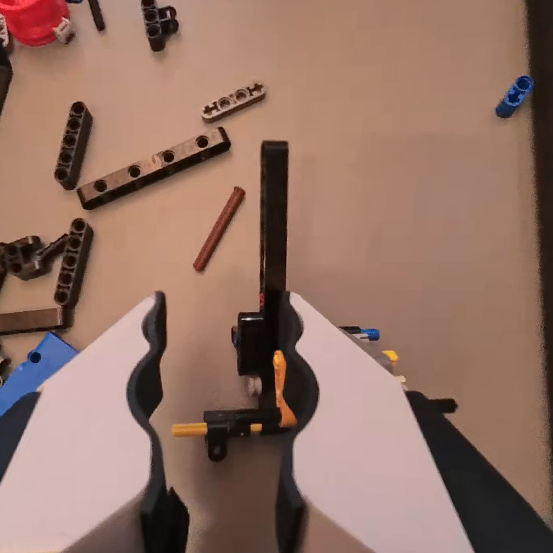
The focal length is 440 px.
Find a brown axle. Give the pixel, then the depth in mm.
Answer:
(219, 228), 192 mm

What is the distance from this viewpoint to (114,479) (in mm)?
66

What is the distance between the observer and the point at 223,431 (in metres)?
0.150

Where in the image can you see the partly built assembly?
(270, 331)

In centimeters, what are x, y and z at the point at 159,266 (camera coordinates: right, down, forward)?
(-5.4, -0.2, 19.1)

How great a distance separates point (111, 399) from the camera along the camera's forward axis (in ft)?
0.274

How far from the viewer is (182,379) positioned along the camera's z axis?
0.176 metres

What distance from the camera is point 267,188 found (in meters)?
0.143

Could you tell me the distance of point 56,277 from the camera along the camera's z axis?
0.616 feet

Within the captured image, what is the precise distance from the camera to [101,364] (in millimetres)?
94

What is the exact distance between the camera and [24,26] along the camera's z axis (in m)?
0.214

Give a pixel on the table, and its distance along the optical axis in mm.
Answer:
(381, 46), 227 mm
